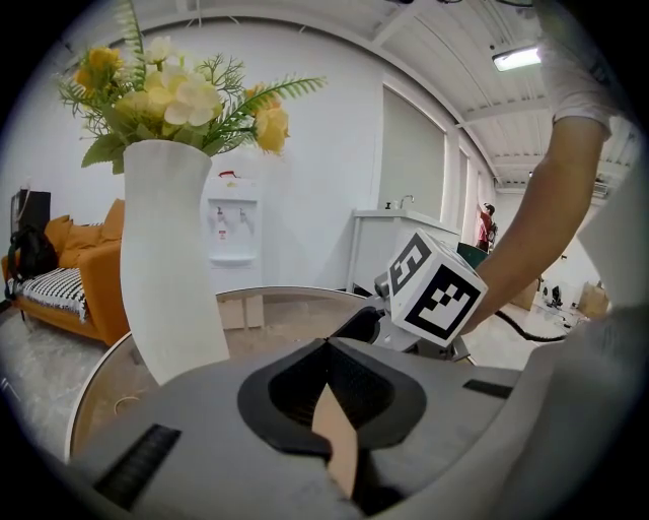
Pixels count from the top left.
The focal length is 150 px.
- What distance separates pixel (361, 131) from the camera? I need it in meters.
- 1.137m.
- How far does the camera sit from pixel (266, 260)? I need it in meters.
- 1.112m.
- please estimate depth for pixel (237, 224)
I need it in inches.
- 28.4in.
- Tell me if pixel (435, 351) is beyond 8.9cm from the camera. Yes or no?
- Yes.
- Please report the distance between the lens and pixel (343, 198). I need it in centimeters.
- 122.3cm.
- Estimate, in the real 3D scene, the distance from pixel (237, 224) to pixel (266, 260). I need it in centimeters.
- 43.3cm.
